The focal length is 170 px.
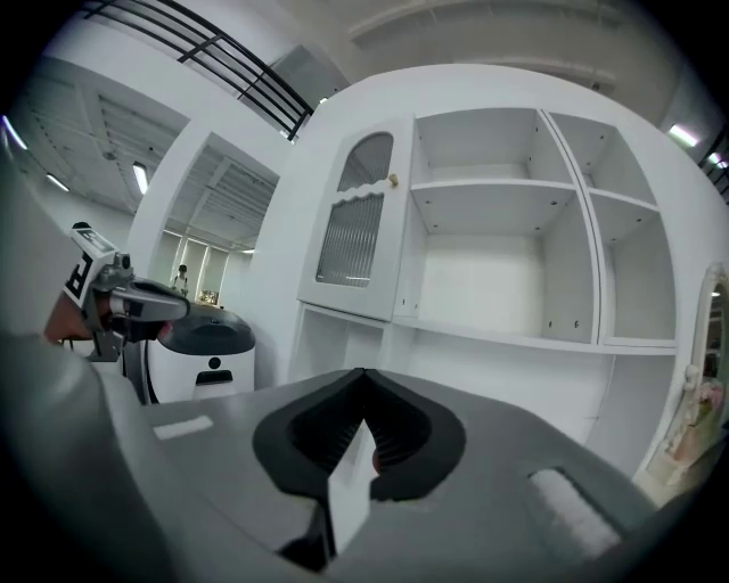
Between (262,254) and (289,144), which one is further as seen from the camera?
(289,144)

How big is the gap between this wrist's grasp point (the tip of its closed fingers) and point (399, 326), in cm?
29.2

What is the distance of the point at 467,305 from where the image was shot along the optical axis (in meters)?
0.483

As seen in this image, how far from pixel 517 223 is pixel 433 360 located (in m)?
0.485

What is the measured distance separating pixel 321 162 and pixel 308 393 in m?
1.392

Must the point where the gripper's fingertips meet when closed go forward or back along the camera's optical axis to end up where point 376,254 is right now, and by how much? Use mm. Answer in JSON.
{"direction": "forward", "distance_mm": 270}

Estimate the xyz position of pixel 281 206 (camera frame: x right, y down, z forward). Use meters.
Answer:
(-0.647, -0.639, 1.206)

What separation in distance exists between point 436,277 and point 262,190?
242.7 centimetres

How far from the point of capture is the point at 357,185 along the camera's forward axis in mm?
452

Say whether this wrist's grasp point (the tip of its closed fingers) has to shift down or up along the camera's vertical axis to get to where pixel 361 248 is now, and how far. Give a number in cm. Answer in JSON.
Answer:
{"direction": "up", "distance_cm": 14.7}

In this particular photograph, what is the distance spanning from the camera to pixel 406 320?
13.10 inches

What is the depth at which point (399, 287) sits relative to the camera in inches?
14.15

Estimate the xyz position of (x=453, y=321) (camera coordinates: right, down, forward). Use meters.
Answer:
(0.278, 0.105, 0.496)

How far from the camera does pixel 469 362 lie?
458 millimetres

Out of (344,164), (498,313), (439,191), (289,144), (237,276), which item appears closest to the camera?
(439,191)

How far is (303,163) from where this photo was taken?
47.25 inches

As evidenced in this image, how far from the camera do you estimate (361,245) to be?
409mm

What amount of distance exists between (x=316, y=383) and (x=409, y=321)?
275 millimetres

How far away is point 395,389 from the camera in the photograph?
2.89 inches

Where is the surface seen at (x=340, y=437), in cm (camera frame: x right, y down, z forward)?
(-1.3, 7.8, 7.3)

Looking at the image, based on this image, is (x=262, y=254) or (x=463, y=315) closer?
(x=463, y=315)

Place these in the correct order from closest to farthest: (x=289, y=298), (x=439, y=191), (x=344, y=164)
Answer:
1. (x=439, y=191)
2. (x=344, y=164)
3. (x=289, y=298)

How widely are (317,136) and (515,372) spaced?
2.018 m

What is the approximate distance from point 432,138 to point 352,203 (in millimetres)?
395

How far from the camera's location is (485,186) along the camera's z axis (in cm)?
29.6

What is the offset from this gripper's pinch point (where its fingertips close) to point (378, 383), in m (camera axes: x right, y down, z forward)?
(0.014, -0.003, -0.023)

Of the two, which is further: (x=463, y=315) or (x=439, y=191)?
(x=463, y=315)
